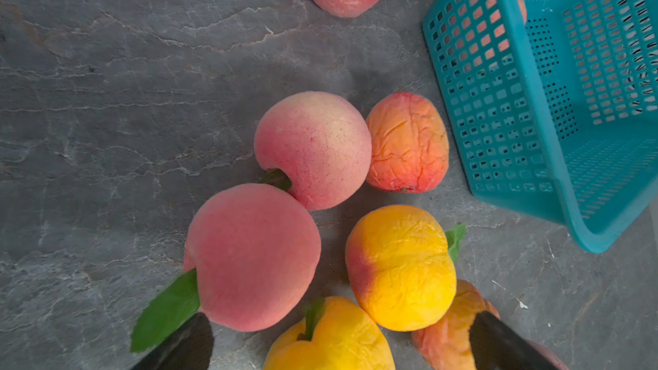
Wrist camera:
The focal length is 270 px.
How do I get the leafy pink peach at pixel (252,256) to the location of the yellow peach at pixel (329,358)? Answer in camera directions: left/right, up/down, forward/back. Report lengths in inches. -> right by 1.3 in, down by 2.2 in, forward by 0.7 in
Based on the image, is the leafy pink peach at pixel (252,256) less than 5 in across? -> yes
